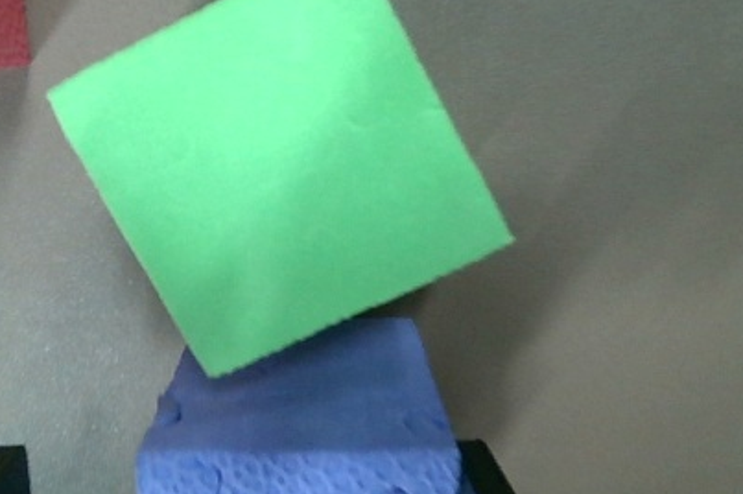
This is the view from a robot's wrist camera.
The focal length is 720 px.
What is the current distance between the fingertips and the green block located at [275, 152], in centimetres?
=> Looks like 8.0 cm.
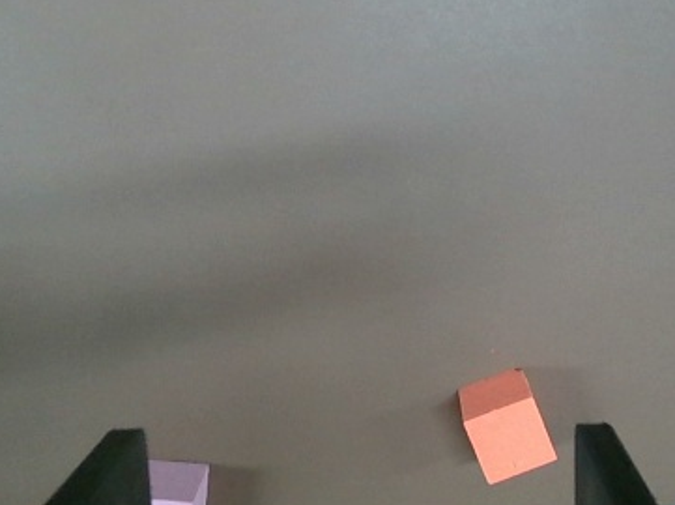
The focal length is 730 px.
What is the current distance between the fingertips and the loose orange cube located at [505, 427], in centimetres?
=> Looks like 44.9 cm.
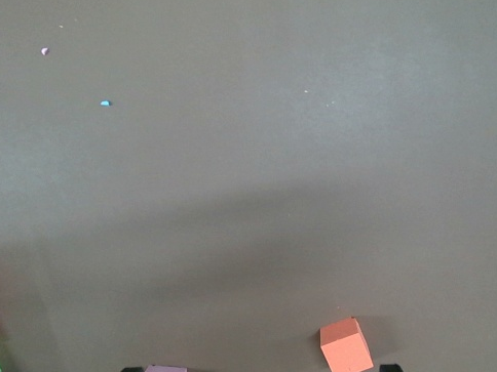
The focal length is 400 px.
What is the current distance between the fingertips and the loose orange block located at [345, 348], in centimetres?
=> Looks like 43.9 cm.
